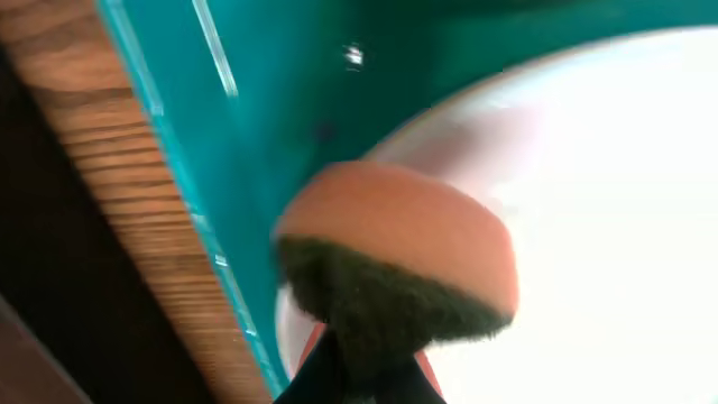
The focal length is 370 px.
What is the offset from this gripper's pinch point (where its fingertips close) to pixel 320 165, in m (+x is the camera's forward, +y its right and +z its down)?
(0.011, -0.011, -0.044)

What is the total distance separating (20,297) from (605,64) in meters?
0.15

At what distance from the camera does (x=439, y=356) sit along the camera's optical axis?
0.14 meters

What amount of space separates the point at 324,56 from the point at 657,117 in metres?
0.08

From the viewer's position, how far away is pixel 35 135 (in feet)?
0.34

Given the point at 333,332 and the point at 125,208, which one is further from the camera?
the point at 125,208

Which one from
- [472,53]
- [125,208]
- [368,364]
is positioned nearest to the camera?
[368,364]

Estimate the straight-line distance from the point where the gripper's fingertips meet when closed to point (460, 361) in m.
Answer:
0.06

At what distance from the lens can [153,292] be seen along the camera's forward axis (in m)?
0.14

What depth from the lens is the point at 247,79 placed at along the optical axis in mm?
96

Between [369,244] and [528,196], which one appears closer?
[369,244]

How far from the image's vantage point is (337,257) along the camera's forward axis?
2.74 inches

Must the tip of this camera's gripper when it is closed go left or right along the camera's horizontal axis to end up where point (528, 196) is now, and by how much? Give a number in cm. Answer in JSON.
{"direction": "right", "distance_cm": 4.9}

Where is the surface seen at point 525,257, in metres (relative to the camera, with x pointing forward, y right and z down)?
(0.113, 0.051, 0.017)

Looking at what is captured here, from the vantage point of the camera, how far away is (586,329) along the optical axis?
12.5 cm

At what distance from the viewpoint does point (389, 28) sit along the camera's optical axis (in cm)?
8.7

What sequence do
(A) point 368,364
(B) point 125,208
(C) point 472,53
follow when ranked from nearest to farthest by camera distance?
(A) point 368,364
(C) point 472,53
(B) point 125,208

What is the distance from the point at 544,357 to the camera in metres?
0.13

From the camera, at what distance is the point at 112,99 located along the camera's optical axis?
10.3cm

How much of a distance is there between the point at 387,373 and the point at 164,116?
79 millimetres

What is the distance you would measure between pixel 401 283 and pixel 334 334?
19 mm

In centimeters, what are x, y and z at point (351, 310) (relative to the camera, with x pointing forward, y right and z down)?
(6.8, -0.2, 2.0)

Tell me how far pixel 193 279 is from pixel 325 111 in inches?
3.25

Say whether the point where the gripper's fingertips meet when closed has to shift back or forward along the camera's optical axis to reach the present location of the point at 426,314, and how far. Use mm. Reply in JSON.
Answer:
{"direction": "back", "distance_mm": 25}

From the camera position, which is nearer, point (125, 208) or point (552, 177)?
point (552, 177)

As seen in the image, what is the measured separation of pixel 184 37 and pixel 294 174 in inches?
1.75

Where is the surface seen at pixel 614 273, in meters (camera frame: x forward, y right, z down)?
(0.113, 0.079, 0.022)
